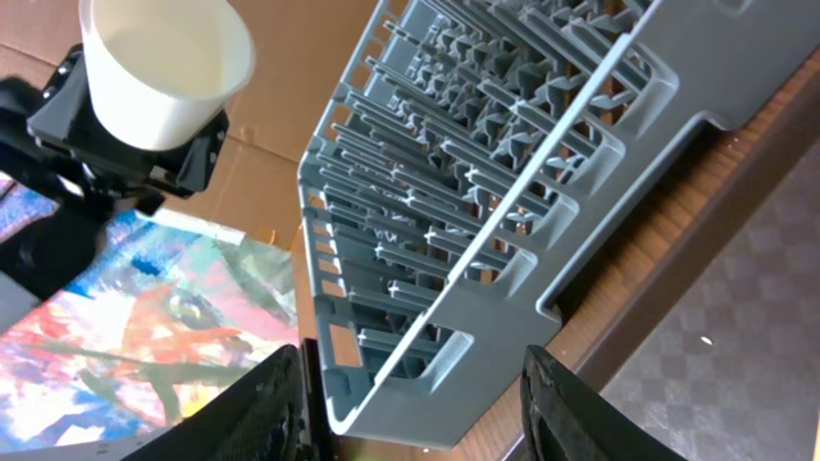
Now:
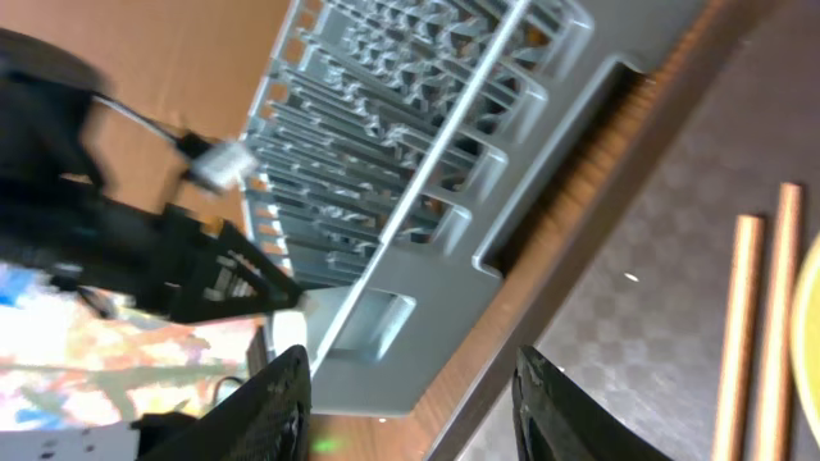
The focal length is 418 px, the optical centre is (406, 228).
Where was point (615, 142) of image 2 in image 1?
[693, 198]
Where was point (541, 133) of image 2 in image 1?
[616, 185]
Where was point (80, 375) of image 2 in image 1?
[133, 366]
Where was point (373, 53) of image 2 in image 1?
[437, 83]
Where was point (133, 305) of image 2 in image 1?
moved
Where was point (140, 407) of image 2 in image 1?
[182, 402]
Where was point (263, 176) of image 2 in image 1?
[321, 194]
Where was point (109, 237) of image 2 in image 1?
moved
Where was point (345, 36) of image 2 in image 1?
[410, 65]
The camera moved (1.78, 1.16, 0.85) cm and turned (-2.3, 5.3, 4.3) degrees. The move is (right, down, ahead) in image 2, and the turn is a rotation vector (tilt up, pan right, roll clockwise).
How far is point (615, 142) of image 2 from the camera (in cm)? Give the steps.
Same point in image 1: (693, 198)
Lens distortion: small
Without the rotation = (693, 198) rotated by (2.3, -5.3, -4.3) degrees = (637, 164)
Parallax in x = 637 − 615 = 22 px
Pixels from centre = 637 − 406 = 231 px
Depth = (focal length × move right − pixels from centre × move ahead) ÷ parallax = (418 × 1.78 − 231 × 0.85) ÷ 22 = (744.04 − 196.35) ÷ 22 = 547.69 ÷ 22 = 24.9 cm
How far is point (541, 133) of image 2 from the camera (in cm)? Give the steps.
Same point in image 1: (616, 185)
Lens distortion: small
Without the rotation = (616, 185) rotated by (2.3, -5.3, -4.3) degrees = (566, 156)
Parallax in x = 566 − 541 = 25 px
Pixels from centre = 566 − 406 = 160 px
Depth = (focal length × move right − pixels from centre × move ahead) ÷ parallax = (418 × 1.78 − 160 × 0.85) ÷ 25 = (744.04 − 136) ÷ 25 = 608.04 ÷ 25 = 24.3 cm
